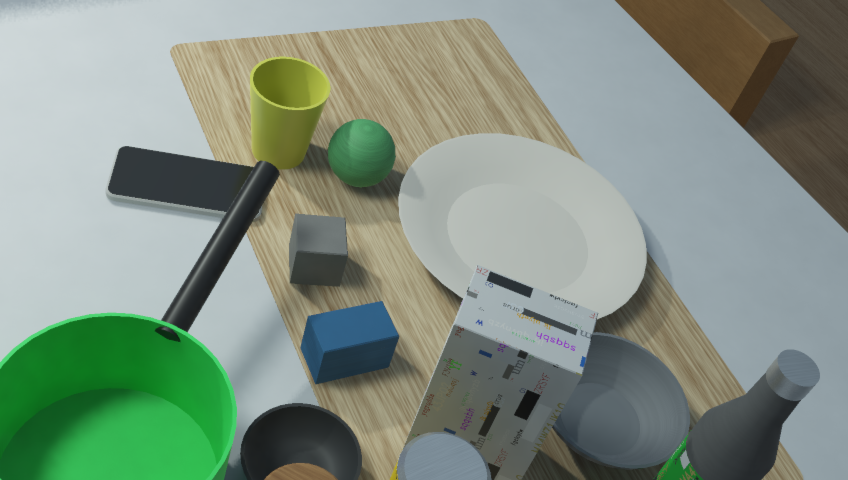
* **camera range to the box seen at (506, 370):** 749 mm
* **the plate seen at (522, 220) observed depth:** 1069 mm
* **camera depth of the cube seen at (317, 250):** 924 mm
* **the spot at pixel (111, 177) distance from viewpoint:** 976 mm
* **depth to the spot at pixel (186, 194):** 983 mm
* **the ball seen at (361, 153) z distance from camera:** 1005 mm
